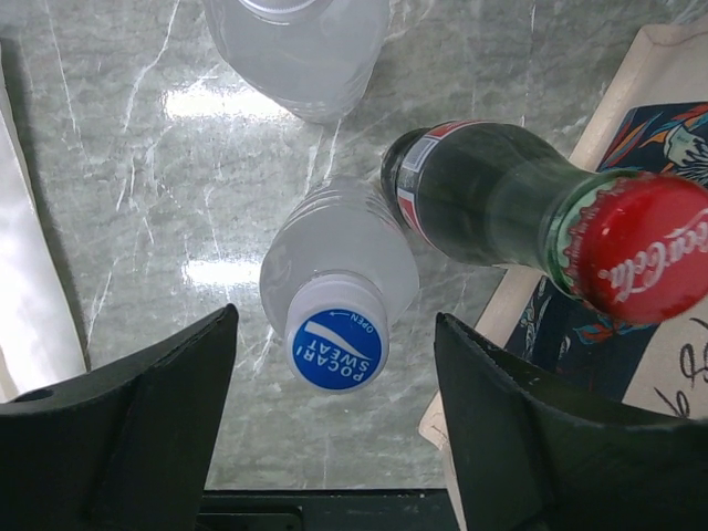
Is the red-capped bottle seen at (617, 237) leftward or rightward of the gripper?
Right.
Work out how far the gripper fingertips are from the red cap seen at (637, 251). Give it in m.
0.096 meters.
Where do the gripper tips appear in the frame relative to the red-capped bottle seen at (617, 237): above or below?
Below.
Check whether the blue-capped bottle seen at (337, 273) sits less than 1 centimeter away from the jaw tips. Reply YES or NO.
NO.
